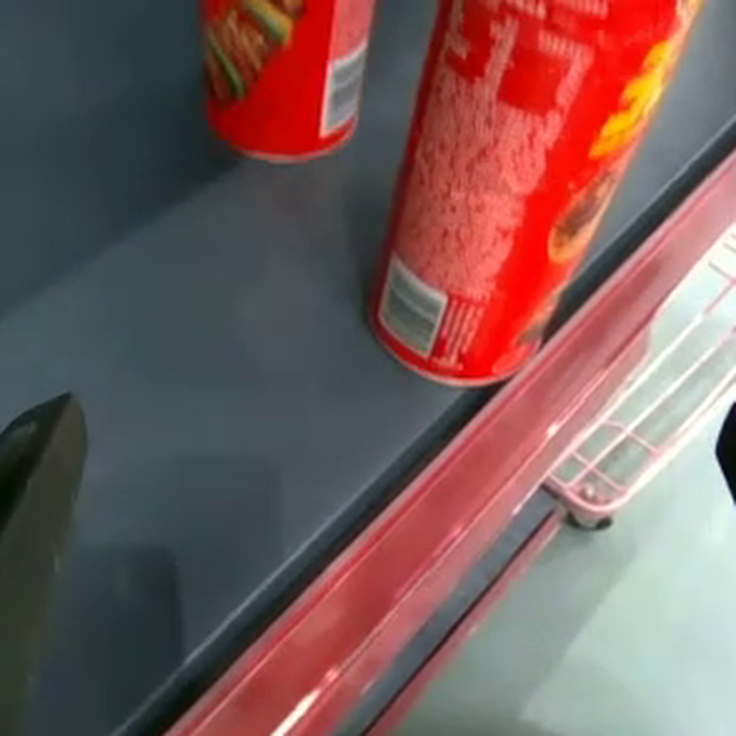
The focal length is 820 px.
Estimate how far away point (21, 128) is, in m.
0.33
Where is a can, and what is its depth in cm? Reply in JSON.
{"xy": [544, 78], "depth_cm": 19.6}
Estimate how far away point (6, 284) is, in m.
0.30
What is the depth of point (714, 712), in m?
1.25
